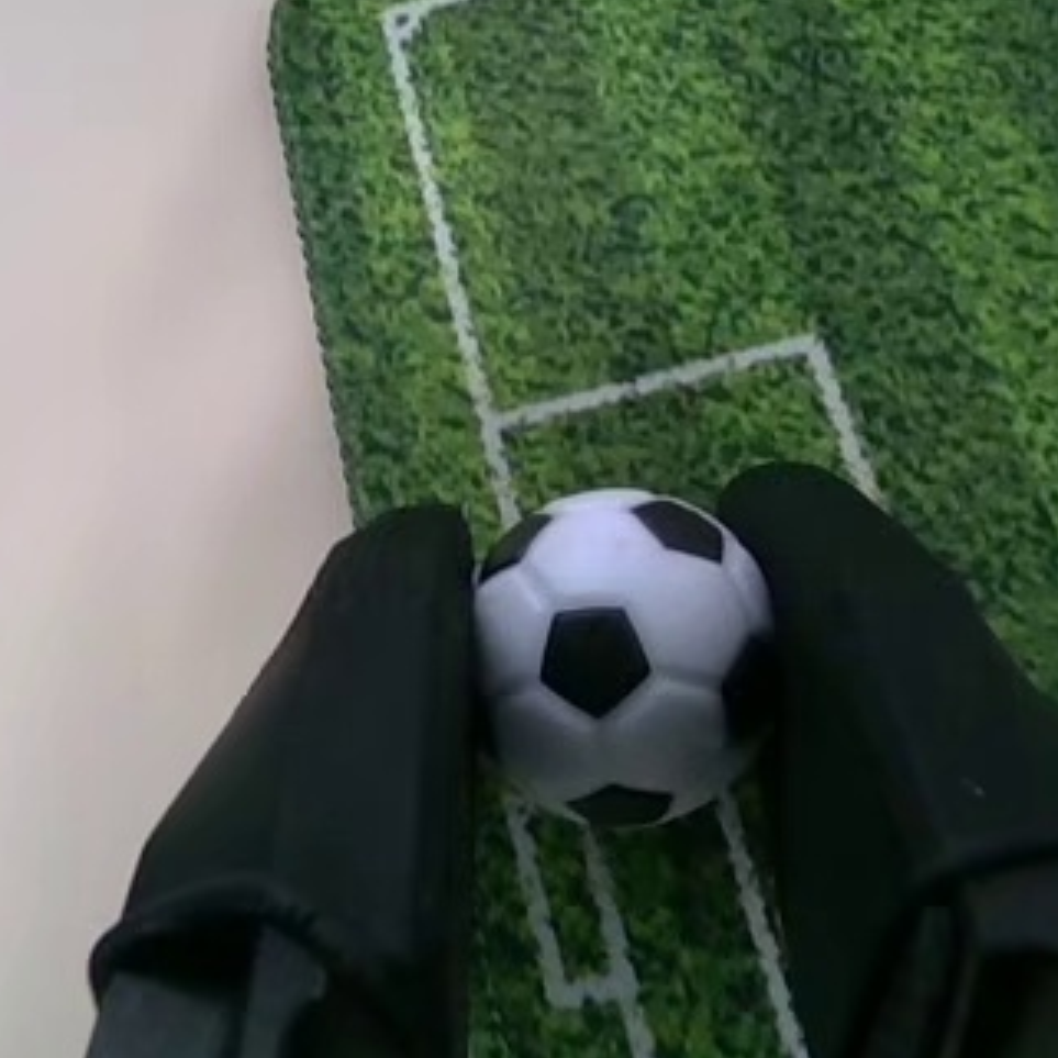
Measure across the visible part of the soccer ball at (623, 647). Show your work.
Actual size ~ 2.2 cm
Opposite edges: (616, 491), (633, 826)
Apparent size = sqrt((633 - 616)**2 + (826 - 491)**2) = 335 px
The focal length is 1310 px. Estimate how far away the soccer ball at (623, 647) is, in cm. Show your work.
Distance = focal length * actual size / apparent size = 1310 * 2.2 / 335 = 8.6 cm
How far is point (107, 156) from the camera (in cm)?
13.3
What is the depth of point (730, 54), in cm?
13.1
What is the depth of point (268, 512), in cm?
11.6
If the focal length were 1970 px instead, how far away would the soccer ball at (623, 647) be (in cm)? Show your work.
Distance = focal length * actual size / apparent size = 1970 * 2.2 / 335 = 12.9 cm
